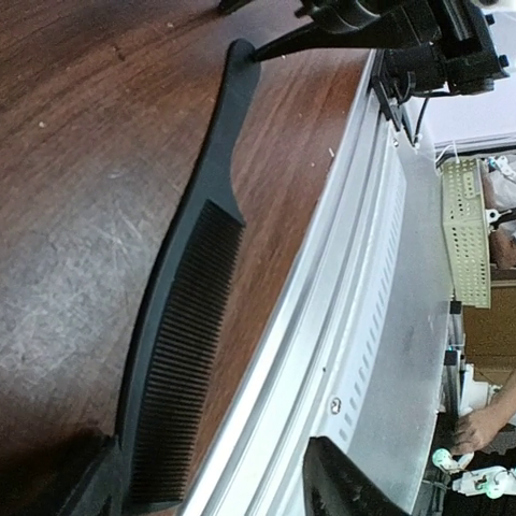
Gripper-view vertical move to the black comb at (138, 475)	down
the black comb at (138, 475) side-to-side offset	left by 2 cm
